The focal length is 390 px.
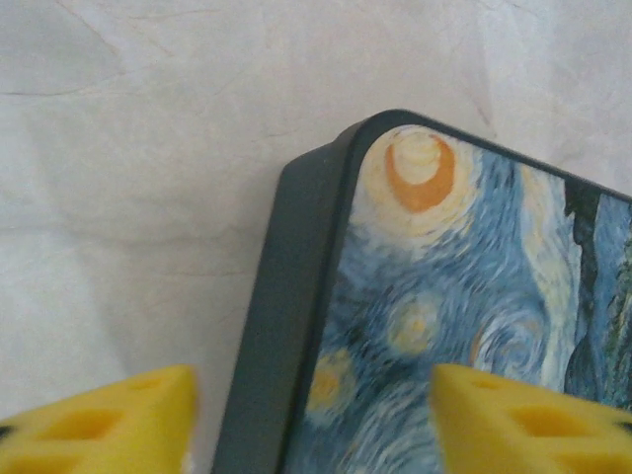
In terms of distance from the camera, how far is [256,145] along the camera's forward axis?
0.504ft

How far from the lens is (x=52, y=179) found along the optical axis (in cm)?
13.2

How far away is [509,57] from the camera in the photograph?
190 mm

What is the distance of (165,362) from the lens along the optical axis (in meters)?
0.15

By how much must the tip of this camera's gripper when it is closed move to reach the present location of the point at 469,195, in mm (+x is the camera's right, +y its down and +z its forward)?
(40, -46, 6)

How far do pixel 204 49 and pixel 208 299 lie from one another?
95 mm

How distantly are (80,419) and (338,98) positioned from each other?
0.14 metres

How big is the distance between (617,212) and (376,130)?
8.5cm

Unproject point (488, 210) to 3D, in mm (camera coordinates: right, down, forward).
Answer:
(47, -7, 101)

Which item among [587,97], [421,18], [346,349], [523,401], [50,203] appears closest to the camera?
[523,401]

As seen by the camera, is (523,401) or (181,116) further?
(181,116)

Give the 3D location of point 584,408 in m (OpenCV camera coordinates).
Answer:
(0.048, 0.030, 0.068)

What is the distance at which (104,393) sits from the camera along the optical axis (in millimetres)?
74

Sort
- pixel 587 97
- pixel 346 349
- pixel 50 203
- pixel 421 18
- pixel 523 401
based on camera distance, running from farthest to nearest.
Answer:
pixel 587 97 → pixel 421 18 → pixel 50 203 → pixel 346 349 → pixel 523 401

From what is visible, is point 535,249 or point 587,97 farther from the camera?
point 587,97

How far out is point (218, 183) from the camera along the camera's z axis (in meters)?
0.15

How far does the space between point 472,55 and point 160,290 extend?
175 mm

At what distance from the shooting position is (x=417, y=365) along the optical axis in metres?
0.10

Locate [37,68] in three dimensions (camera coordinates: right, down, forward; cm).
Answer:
(-9.2, -5.7, 12.9)

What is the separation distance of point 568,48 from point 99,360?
0.27 metres

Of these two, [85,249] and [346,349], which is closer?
[346,349]

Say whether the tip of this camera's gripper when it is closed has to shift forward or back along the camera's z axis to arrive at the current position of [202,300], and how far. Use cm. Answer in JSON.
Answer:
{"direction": "forward", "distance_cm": 5.8}

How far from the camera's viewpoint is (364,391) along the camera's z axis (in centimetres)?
9.2

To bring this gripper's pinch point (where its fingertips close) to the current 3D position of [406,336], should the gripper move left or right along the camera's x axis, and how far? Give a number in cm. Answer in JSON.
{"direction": "right", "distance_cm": 2.3}

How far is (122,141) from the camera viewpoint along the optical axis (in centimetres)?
13.8

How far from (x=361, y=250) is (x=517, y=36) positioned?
6.71 inches

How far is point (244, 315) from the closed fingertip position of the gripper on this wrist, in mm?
70
